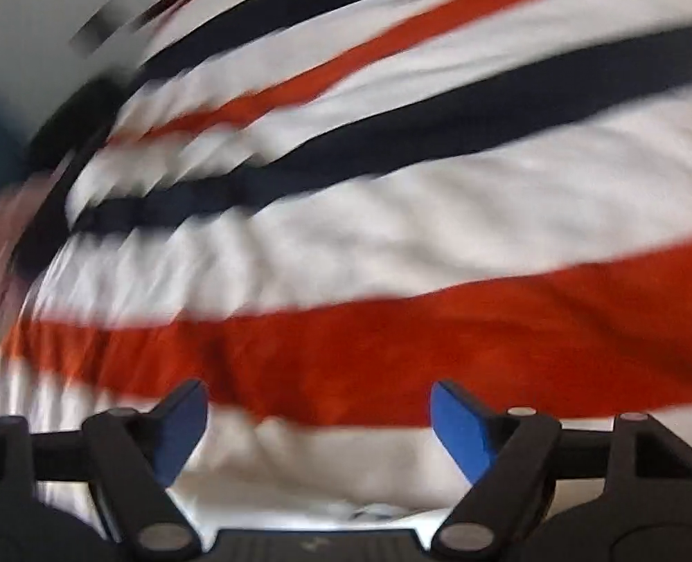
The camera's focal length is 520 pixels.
I'm checking: the blanket at x=447, y=321 further than 4 inches from the camera? yes
The white garment at x=309, y=502 — depth? Give it in inches. ~9.2 inches
What's the depth of the spot at x=202, y=201 in this frame? Give it in inches. ~20.2 inches
